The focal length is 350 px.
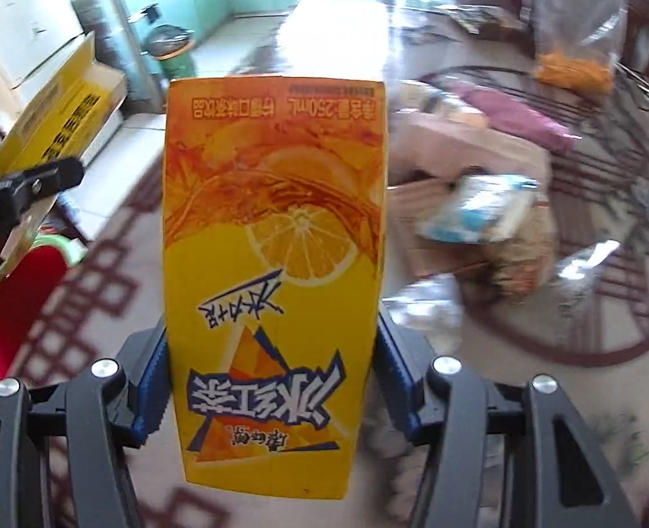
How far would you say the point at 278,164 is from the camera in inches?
3.19

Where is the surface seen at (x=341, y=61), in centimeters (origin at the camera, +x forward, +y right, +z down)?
(44.3, 3.2, -28.4)

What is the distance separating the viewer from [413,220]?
269 millimetres

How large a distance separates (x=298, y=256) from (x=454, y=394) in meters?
0.05

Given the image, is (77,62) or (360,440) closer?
(77,62)

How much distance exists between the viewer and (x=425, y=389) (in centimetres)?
7.6

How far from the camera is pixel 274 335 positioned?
90 mm

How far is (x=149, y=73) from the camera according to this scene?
1.50 meters

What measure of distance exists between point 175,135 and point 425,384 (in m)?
0.09

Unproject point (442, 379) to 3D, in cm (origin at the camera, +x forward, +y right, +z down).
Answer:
(7.6, 2.8, 2.7)

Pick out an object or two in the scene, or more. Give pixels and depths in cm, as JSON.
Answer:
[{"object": "orange iced-tea carton", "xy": [272, 267], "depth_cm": 8.7}]

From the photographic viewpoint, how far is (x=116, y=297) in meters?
0.27

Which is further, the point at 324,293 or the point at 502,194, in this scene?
the point at 502,194

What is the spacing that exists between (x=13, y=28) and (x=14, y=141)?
1.53 m

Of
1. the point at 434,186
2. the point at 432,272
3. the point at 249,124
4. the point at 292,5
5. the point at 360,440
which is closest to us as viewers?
the point at 249,124

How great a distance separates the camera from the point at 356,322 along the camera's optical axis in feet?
0.29

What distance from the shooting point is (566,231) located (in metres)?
0.28

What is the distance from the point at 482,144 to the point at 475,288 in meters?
0.12
